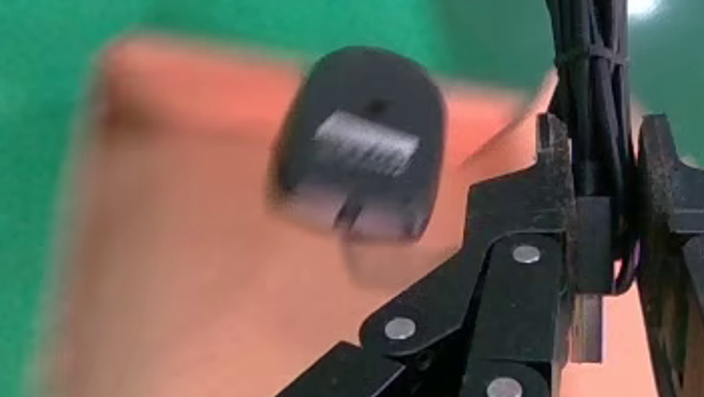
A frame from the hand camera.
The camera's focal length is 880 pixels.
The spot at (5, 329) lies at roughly 34 cm from the camera.
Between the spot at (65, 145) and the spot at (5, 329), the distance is 7 cm.
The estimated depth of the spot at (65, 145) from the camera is 37 cm.
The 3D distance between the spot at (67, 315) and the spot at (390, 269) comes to 13 cm.
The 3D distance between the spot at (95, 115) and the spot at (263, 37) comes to 9 cm.
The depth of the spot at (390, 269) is 39 cm.
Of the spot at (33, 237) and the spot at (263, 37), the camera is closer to the spot at (33, 237).
